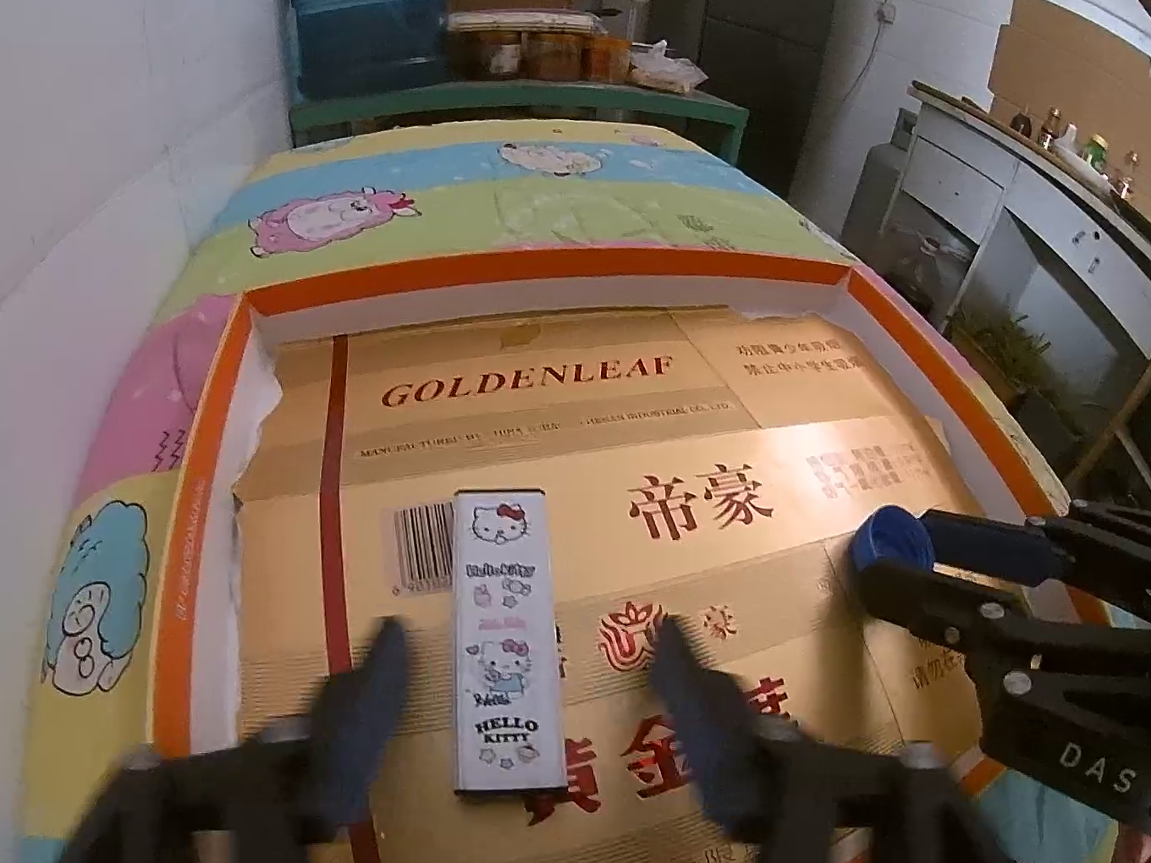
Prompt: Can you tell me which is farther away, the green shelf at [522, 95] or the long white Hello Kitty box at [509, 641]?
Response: the green shelf

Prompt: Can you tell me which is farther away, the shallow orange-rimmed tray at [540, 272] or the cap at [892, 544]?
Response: the shallow orange-rimmed tray

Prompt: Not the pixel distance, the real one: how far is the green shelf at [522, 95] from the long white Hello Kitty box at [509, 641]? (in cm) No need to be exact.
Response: 87 centimeters

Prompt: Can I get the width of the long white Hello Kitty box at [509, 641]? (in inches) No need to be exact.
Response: 1 inch

